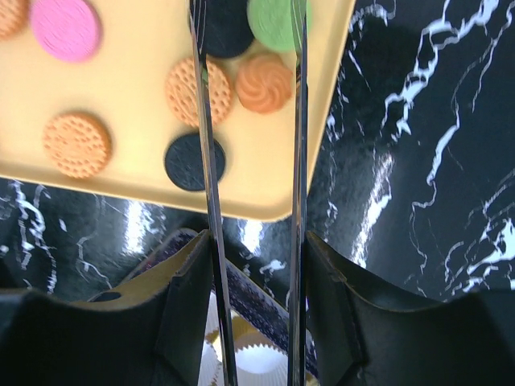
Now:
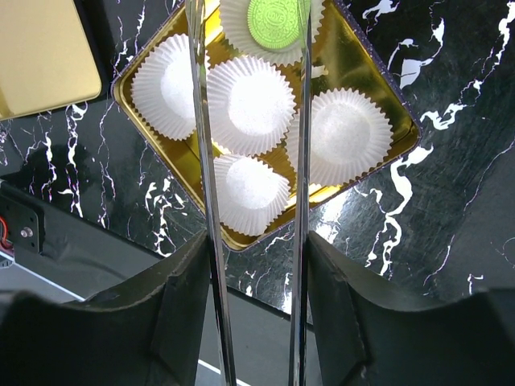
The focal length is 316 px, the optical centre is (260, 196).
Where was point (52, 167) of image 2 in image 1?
out of view
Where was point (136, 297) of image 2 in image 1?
on the gripper
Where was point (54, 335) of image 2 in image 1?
on the gripper
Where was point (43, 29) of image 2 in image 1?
out of view
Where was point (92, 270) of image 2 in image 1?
out of view
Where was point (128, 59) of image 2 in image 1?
hidden
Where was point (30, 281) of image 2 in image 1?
out of view
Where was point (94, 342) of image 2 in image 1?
on the gripper
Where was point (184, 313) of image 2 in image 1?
on the gripper
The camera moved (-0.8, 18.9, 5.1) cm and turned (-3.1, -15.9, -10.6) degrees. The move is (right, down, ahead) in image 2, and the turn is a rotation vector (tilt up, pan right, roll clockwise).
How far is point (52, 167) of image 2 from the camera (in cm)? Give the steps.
In image 1: out of view, so can't triangulate
Depth ≈ 37.0 cm
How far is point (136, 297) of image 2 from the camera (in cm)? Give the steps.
In image 1: it moves with the camera, so can't triangulate
Depth ≈ 7.3 cm
